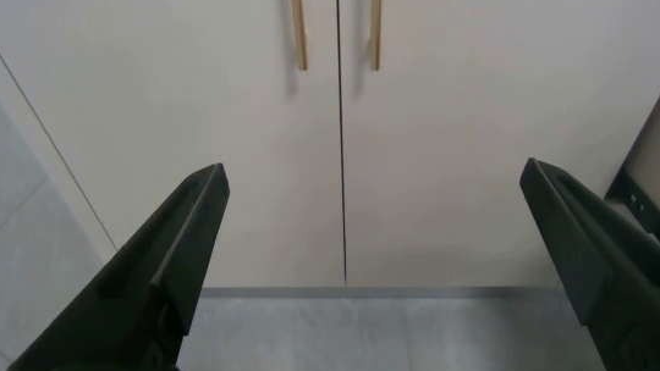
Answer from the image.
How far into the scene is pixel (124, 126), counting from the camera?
Roughly 0.500m.
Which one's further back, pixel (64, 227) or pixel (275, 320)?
Pixel (275, 320) sits farther back.
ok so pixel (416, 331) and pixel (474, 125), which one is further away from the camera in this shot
That's pixel (416, 331).
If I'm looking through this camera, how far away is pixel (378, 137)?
Around 0.503m.
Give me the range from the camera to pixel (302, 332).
0.753m or so.
